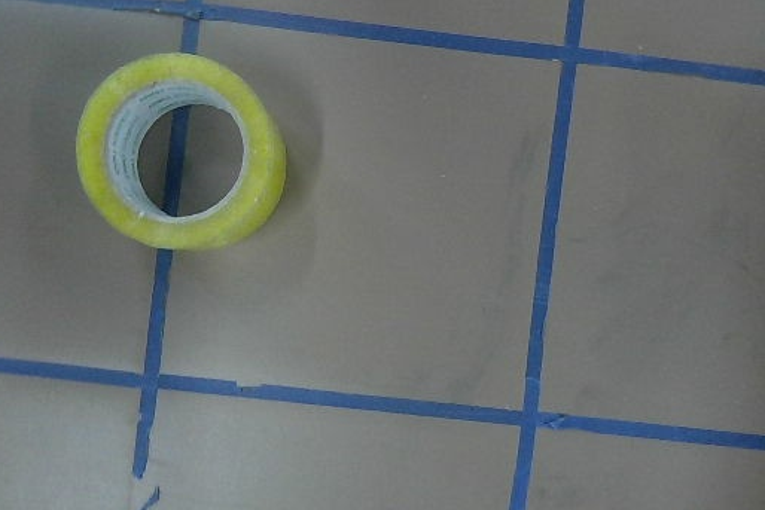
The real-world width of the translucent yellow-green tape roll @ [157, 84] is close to 4.5in.
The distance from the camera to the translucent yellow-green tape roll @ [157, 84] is 15.2in.
